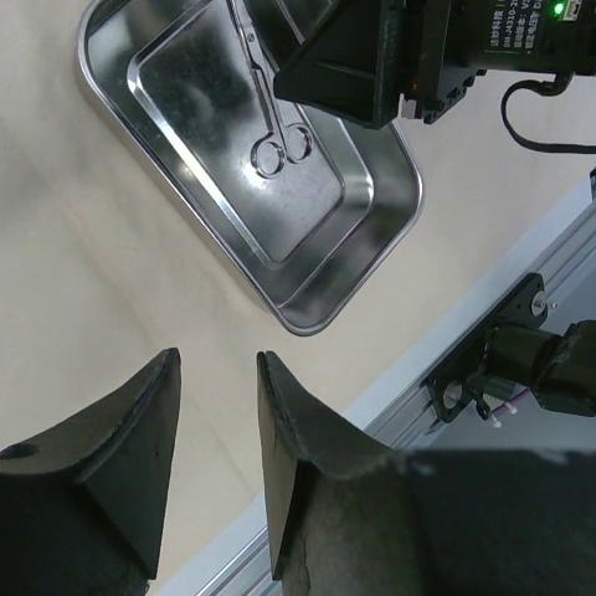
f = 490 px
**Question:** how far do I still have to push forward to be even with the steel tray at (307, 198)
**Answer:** about 211 millimetres

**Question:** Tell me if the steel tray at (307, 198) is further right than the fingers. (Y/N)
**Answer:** Y

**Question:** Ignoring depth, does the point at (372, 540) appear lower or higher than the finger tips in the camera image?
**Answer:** lower

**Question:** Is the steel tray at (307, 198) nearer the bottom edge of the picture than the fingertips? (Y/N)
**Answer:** N

